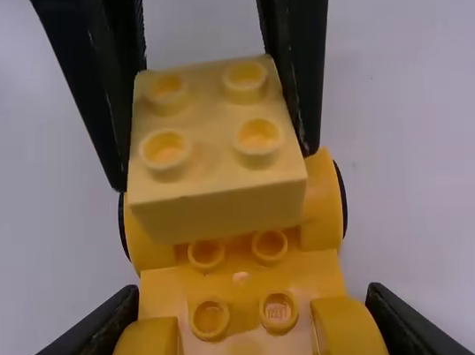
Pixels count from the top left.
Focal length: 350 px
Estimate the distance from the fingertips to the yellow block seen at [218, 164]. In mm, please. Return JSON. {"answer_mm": 48}
